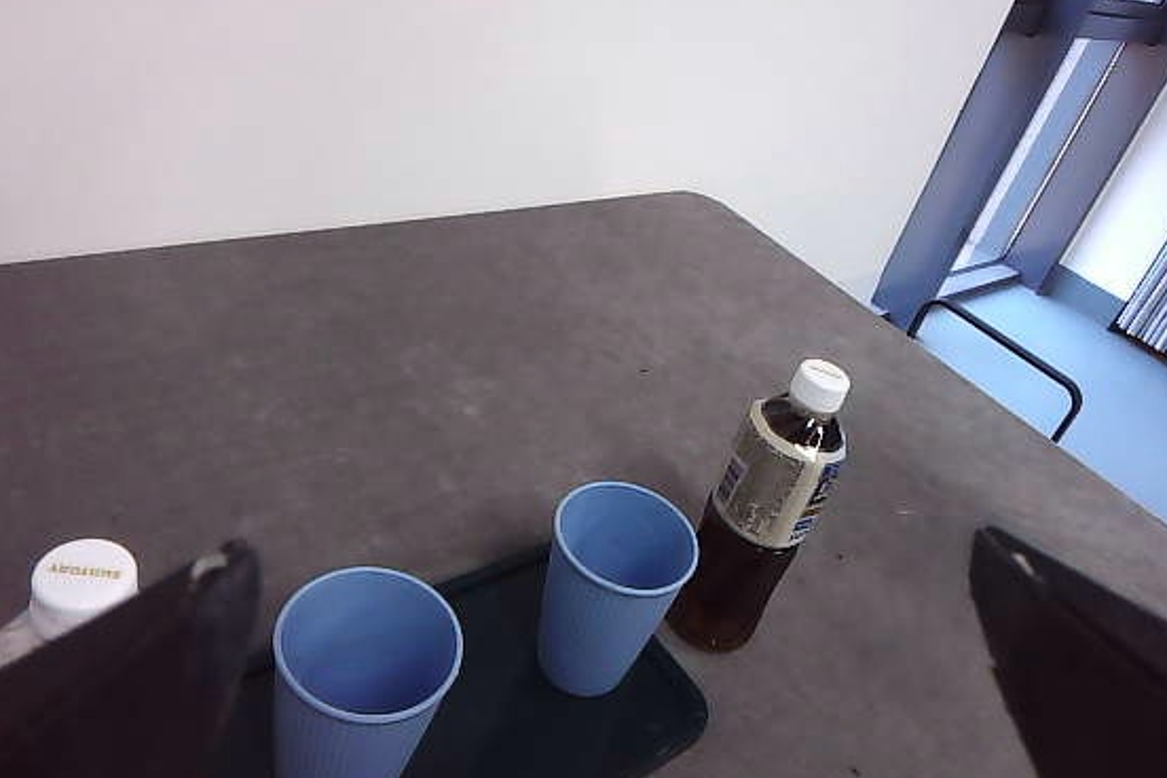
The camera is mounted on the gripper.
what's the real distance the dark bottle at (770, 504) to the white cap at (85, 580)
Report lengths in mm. The real-world distance between the dark bottle at (770, 504) and the white cap at (85, 580) is approximately 372 mm.
